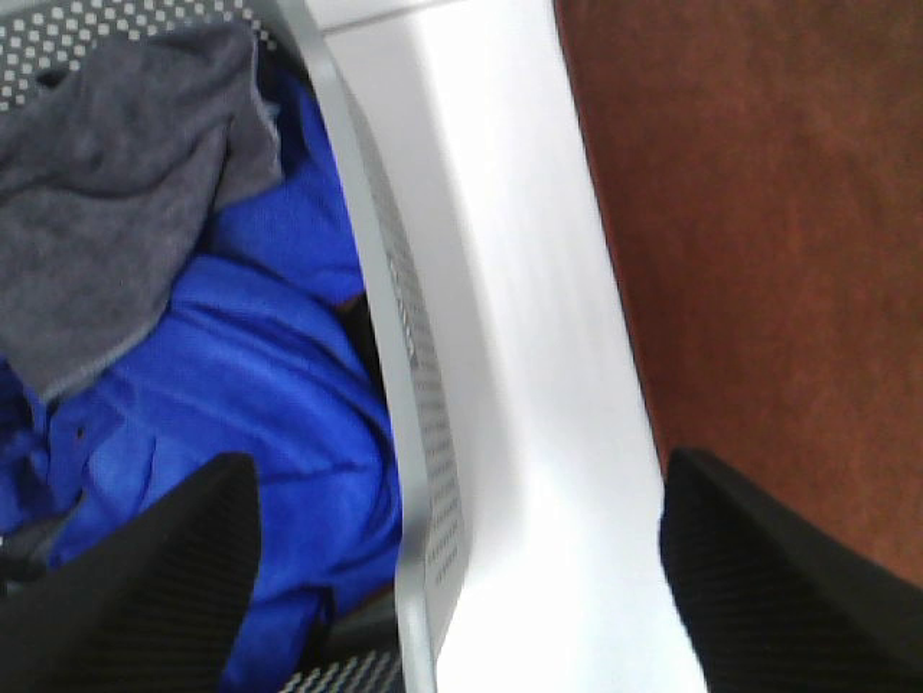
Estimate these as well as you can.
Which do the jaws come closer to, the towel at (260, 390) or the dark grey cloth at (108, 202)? towel
